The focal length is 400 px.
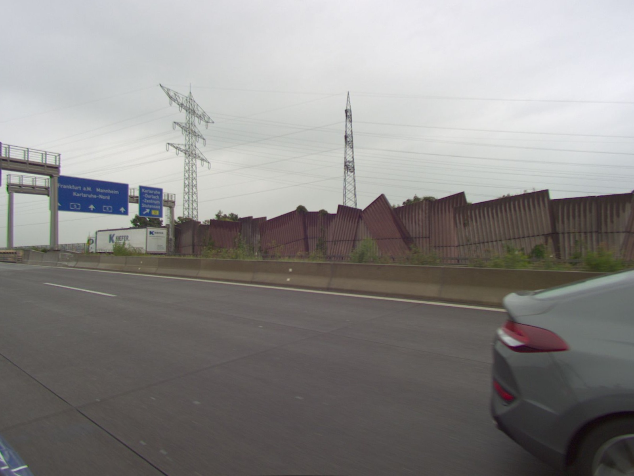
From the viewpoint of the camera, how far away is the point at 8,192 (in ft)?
137

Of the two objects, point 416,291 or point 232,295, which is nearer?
point 416,291

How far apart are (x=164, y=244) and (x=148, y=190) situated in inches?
551

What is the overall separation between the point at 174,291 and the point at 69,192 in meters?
42.0

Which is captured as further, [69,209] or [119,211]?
[119,211]

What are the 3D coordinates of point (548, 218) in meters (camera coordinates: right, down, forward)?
(15.63, -1.29, 27.37)

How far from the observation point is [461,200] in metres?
31.1

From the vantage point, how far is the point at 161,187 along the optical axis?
2144 inches

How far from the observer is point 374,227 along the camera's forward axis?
117ft

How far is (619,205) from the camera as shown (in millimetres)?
25187

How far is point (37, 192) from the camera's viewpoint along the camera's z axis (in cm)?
4329

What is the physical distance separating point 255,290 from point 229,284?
89.5 inches

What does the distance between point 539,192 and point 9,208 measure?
50.2m

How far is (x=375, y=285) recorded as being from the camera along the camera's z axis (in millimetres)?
11116

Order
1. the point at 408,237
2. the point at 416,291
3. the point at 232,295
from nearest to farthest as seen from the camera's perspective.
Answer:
1. the point at 416,291
2. the point at 232,295
3. the point at 408,237

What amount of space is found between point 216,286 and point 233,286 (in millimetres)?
631

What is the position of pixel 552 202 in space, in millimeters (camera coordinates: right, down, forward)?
(15876, -2351, 27368)

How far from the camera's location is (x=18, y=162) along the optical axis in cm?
3052

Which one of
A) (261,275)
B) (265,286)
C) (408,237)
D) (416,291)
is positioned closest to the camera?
(416,291)

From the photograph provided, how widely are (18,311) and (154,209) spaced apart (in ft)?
159

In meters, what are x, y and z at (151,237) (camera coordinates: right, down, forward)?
(-18.29, -0.12, 42.84)

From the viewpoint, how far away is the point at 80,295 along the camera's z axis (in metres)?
11.3
